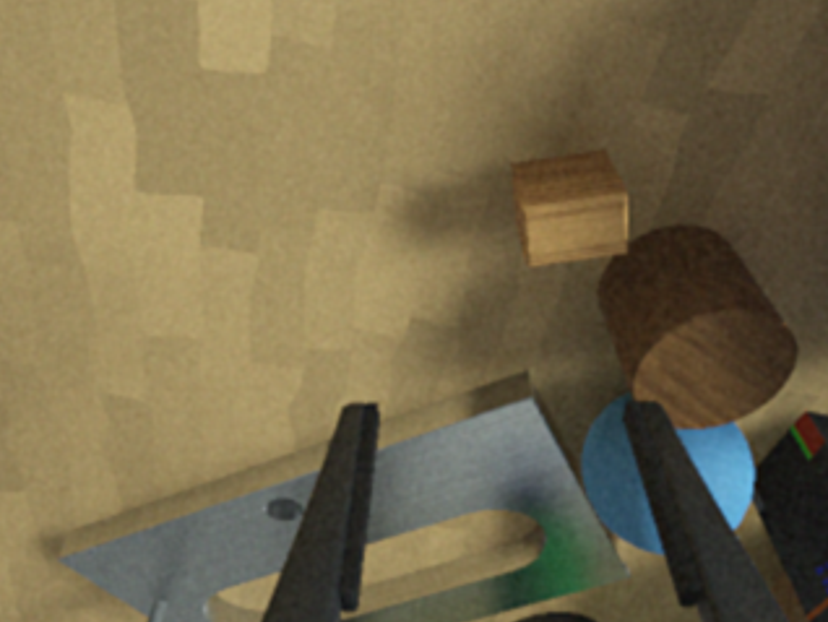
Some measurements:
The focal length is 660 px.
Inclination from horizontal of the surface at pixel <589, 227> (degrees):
0
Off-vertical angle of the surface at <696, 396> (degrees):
90
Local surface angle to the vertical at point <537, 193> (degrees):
2
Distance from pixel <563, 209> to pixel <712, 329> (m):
0.05
